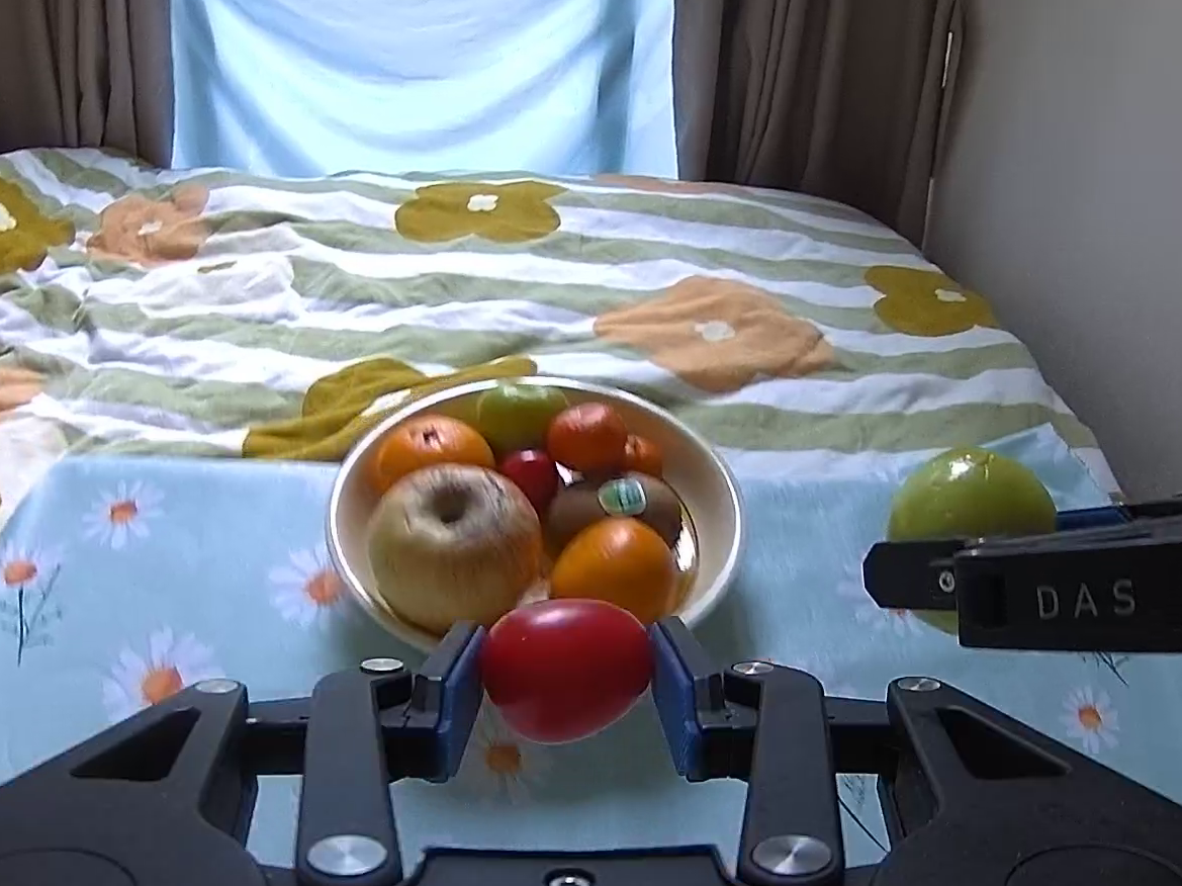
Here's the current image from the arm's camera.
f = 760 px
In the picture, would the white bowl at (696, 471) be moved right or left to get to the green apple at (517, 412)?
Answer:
Left.
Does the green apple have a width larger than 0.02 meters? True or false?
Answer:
True.
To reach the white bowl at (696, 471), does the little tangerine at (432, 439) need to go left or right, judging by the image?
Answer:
Right.
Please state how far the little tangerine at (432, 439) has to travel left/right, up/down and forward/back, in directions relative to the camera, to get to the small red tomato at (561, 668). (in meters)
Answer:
Right by 0.065 meters, then down by 0.048 meters, then back by 0.234 meters.
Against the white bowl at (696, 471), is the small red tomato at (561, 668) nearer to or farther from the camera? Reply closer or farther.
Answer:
Closer.
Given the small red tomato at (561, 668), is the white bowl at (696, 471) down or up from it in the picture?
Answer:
Up.
